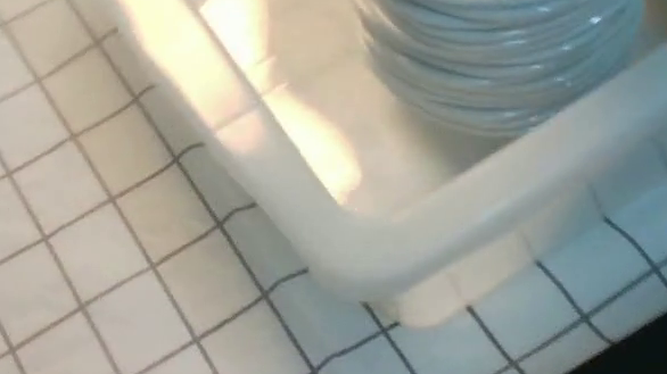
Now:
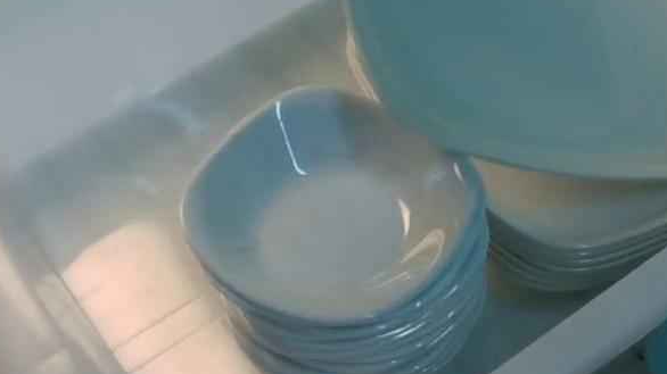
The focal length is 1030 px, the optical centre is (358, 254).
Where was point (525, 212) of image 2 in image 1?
out of view
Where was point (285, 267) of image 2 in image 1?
out of view
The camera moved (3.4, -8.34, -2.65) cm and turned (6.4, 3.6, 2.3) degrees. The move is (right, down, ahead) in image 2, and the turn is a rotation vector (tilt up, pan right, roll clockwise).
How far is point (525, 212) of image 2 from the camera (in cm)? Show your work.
In image 1: out of view, so can't triangulate
Estimated depth ≈ 52.3 cm
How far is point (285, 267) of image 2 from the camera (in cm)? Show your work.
In image 1: out of view, so can't triangulate
Estimated depth ≈ 47.9 cm
